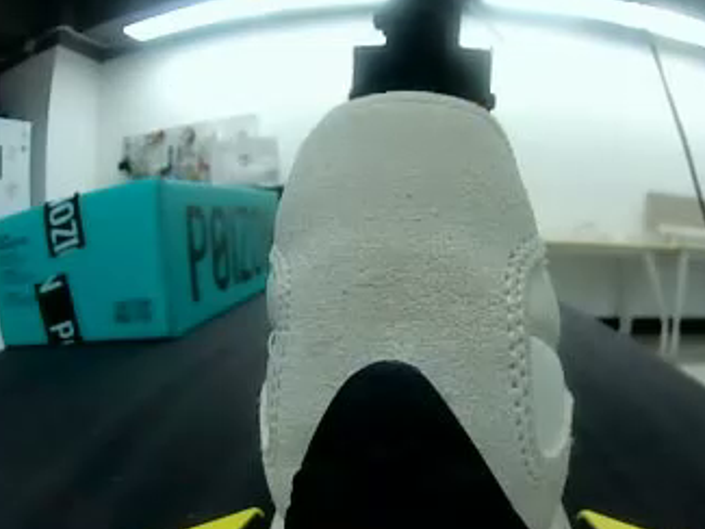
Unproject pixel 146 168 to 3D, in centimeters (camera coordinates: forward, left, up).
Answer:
(330.3, 161.9, 80.2)

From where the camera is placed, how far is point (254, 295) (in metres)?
0.652

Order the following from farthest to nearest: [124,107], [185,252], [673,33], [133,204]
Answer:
[124,107] → [673,33] → [185,252] → [133,204]

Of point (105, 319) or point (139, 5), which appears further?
point (139, 5)

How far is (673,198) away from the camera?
2763 mm

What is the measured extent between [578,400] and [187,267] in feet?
1.270

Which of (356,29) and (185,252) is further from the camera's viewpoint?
(356,29)

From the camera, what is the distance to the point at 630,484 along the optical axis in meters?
0.137

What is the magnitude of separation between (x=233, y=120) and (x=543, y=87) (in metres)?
2.211

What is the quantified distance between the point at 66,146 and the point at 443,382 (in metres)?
3.857

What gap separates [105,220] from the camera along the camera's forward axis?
0.416 m

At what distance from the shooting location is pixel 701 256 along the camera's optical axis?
244.1cm

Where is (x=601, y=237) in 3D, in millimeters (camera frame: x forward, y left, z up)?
(2725, -1631, 233)

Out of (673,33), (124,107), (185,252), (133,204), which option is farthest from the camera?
(124,107)

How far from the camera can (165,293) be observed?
420mm

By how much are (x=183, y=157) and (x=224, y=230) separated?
3.033 meters

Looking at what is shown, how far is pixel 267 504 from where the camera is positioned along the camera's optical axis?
15.1cm

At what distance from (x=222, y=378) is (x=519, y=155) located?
9.943 ft

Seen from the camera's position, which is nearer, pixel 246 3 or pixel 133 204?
pixel 133 204

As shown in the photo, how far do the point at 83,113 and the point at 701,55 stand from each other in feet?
16.478

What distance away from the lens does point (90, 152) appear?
10.807ft

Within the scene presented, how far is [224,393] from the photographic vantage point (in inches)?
10.72

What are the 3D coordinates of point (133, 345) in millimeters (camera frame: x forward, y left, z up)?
(409, 217, -70)
